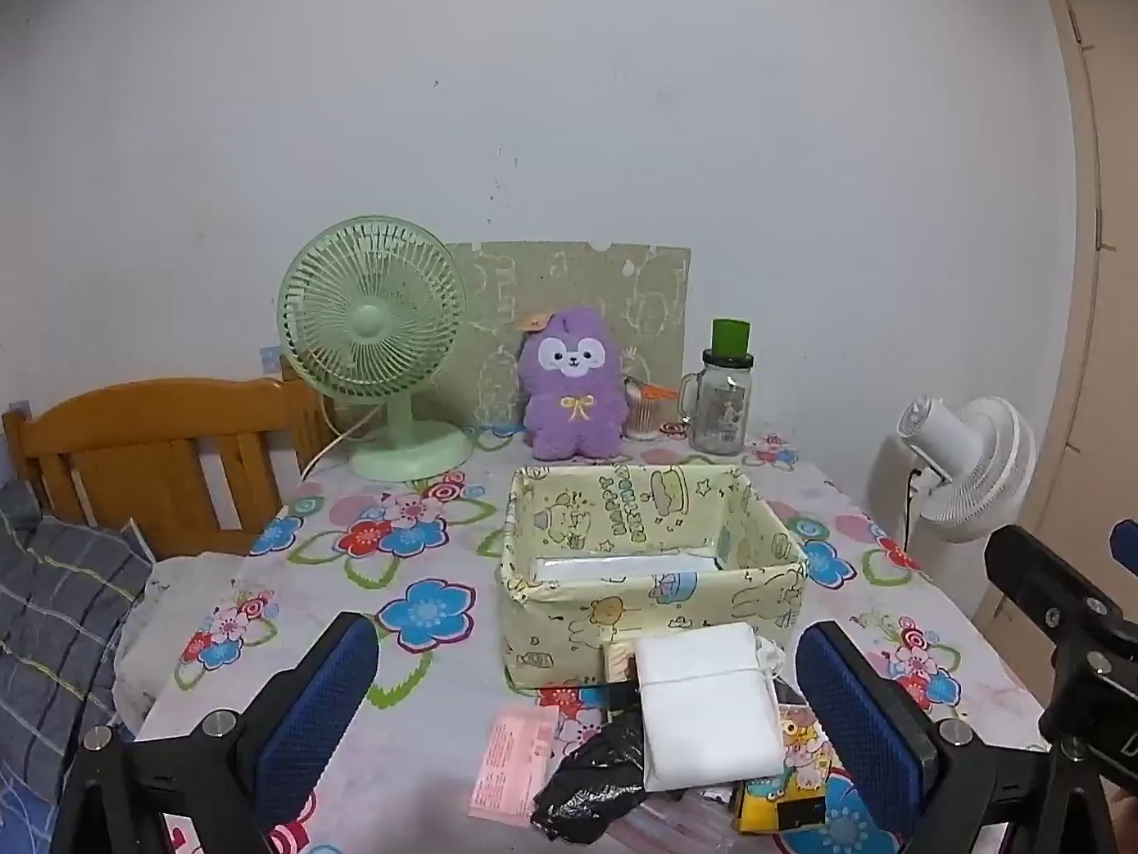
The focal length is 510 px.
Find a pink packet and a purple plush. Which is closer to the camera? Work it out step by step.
Pink packet: at (513, 771), depth ≈ 25.8 cm
Purple plush: at (577, 408), depth ≈ 65.4 cm
Compare the depths: 25.8 < 65.4
Closer to the camera: pink packet
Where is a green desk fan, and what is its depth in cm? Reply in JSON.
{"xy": [372, 297], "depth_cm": 47.3}
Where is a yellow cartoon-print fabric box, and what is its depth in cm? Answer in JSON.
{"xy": [563, 512], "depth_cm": 42.9}
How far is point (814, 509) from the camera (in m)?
0.560
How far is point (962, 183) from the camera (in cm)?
67.2
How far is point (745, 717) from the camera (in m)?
0.220
